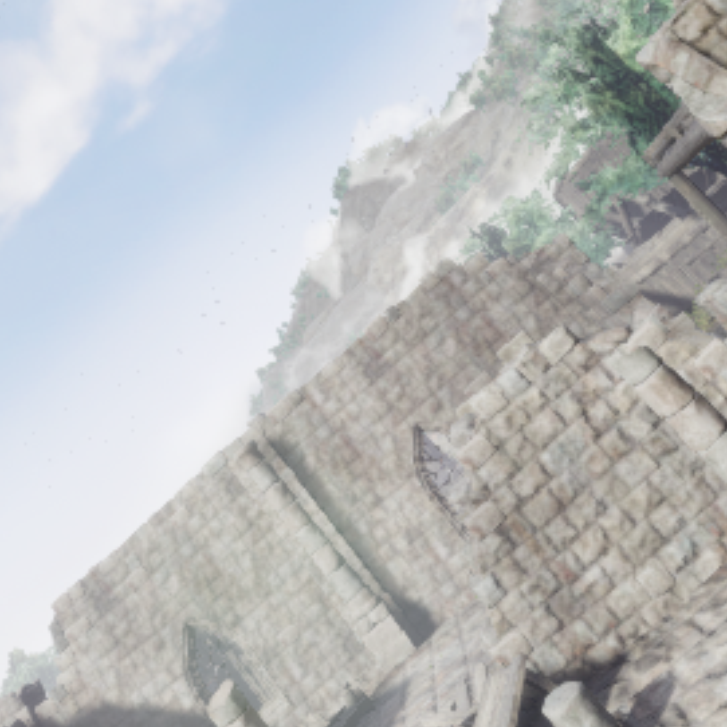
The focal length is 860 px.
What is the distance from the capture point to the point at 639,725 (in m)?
12.1

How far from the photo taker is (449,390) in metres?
24.2

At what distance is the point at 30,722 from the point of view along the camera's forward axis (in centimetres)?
2421

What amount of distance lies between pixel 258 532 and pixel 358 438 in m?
3.75

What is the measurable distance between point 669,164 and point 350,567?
43.8 feet

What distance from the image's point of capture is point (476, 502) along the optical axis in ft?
47.5

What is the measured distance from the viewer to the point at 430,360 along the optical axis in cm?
2423

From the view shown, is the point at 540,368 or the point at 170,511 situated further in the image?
the point at 170,511

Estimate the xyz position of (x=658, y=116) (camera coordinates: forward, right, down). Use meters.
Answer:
(31.98, 10.17, -9.01)

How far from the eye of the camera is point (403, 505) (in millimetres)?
24153

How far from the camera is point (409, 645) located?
23.3 meters

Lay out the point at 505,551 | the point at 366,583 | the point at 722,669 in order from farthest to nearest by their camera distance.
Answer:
1. the point at 366,583
2. the point at 505,551
3. the point at 722,669

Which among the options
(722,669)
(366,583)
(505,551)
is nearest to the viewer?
(722,669)

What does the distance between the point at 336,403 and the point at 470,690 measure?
8.66m

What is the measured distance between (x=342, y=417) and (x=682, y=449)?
11.3 metres

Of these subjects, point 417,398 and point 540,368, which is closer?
point 540,368

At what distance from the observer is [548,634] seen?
47.2 feet

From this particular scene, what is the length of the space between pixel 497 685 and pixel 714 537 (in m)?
3.93

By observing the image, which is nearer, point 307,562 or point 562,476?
point 562,476

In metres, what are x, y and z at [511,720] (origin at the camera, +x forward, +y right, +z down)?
(12.38, 1.70, 4.44)

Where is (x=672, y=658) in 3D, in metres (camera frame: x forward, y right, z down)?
(13.03, 3.86, 3.73)

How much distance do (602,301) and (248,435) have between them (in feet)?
32.3

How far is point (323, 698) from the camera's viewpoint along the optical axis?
24.1m
